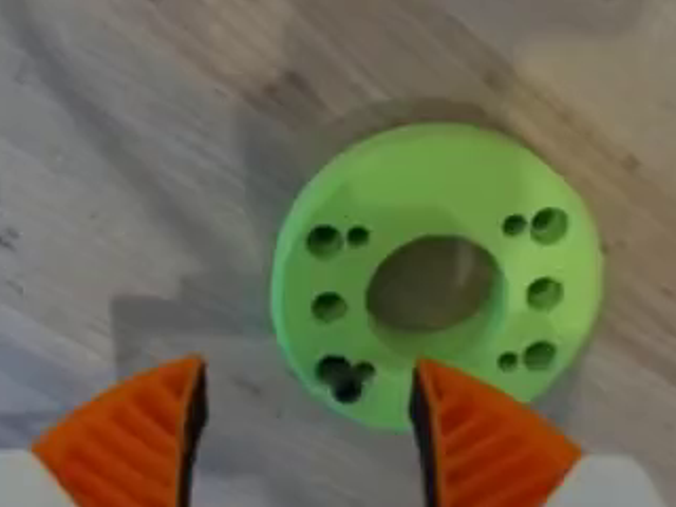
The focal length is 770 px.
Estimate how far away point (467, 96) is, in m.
0.201
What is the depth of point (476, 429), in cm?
14.7
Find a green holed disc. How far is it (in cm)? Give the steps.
Position in the image: (438, 182)
Edges: (271, 309), (595, 232)
Apparent span = √((595 - 271)² + (309 - 232)²) = 333 px
Physical span ≈ 8.6 cm
Distance from the camera = focal length · physical span / apparent span = 770 · 8.6 / 333 = 19.9 cm
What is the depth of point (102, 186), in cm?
21.5
